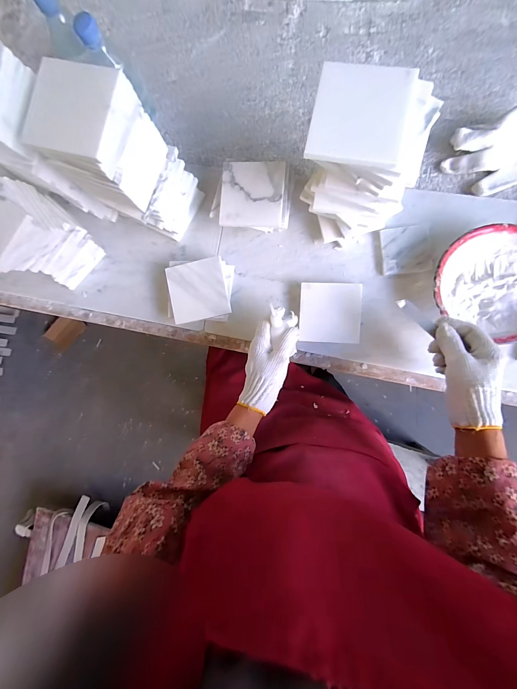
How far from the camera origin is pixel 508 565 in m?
0.289

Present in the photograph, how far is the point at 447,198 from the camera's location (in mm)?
469

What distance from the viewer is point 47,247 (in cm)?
45.1

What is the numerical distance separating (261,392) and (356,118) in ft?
1.103

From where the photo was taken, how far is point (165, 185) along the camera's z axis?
1.378ft

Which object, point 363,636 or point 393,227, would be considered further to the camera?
point 393,227

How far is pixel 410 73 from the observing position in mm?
287

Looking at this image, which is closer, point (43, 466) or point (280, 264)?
point (280, 264)

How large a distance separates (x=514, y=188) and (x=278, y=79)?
461 millimetres

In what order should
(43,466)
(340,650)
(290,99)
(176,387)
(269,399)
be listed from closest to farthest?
1. (340,650)
2. (269,399)
3. (290,99)
4. (176,387)
5. (43,466)

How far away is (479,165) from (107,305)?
70.5 centimetres

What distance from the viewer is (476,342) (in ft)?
1.184

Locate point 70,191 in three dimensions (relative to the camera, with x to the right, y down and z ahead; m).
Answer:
(-0.304, -0.247, 0.445)

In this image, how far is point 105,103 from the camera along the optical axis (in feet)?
1.006

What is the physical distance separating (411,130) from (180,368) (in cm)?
126.1

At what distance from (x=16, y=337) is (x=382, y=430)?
186.0 cm

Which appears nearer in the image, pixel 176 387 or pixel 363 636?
pixel 363 636

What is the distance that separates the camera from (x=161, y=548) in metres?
0.266

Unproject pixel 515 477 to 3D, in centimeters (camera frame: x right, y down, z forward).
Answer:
(28.9, 14.9, 31.1)

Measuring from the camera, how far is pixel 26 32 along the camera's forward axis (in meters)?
0.593

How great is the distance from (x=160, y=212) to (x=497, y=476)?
0.570 meters

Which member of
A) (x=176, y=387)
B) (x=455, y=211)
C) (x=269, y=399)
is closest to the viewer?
(x=269, y=399)

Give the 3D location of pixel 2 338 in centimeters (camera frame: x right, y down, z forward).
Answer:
(-125.9, -3.0, 135.7)
